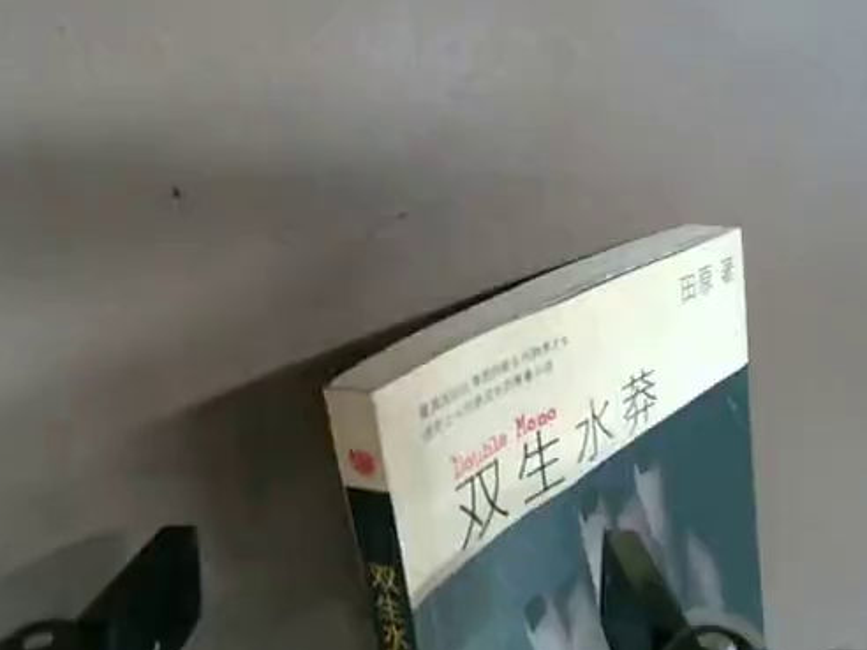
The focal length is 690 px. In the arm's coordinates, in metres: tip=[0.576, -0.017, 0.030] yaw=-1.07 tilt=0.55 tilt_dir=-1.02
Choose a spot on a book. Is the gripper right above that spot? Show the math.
Book: pixel (571, 413)
Spot straight below the gripper: (404, 539)
Gap right in the image ≈ 0.051 m
Gap up in the image ≈ 0.023 m
Image right, in the arm's axes = (cos(yaw), sin(yaw)) = (cos(-1.07), sin(-1.07)) = (0.480, -0.877)
Image up, in the arm's axes = (-sin(yaw), cos(yaw)) = (0.877, 0.480)
Move = gap right · image right + gap up · image up = 0.051 · (0.480, -0.877) + 0.023 · (0.877, 0.480) = (0.045, -0.034) m
Goal = tip + move = (0.576, -0.017) + (0.045, -0.034) = (0.621, -0.051) m
Length of the move = √(0.045² + (-0.034)²) = 0.056 m
Lined up (within 0.02 m)? 0.056 ≥ 0.02, so no
